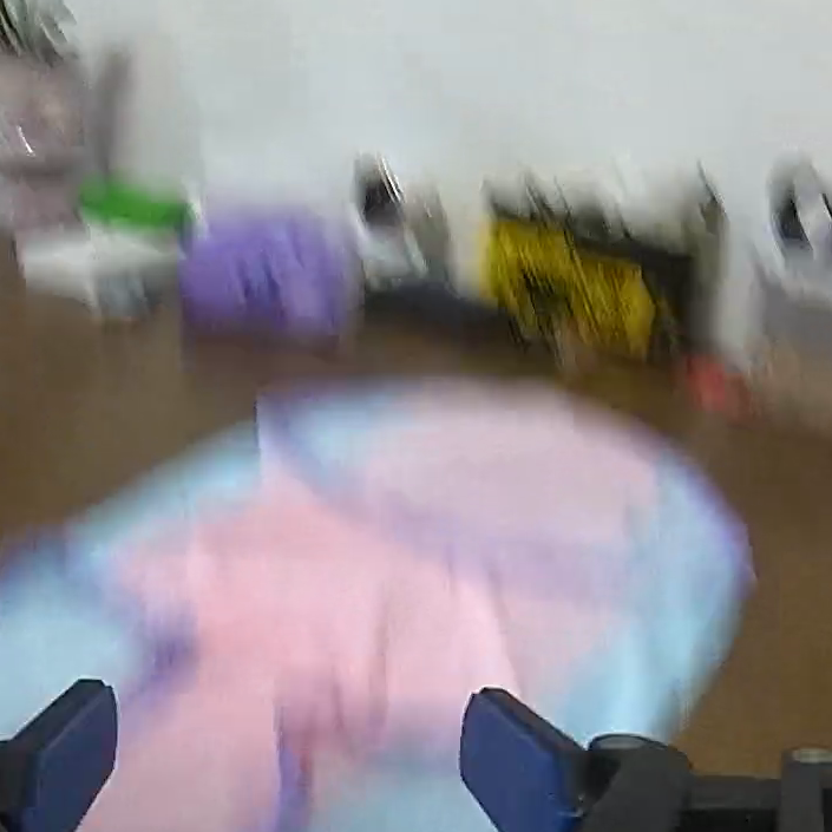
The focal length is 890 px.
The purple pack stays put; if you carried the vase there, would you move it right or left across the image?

right

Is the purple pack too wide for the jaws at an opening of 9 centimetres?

yes

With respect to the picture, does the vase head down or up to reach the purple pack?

down

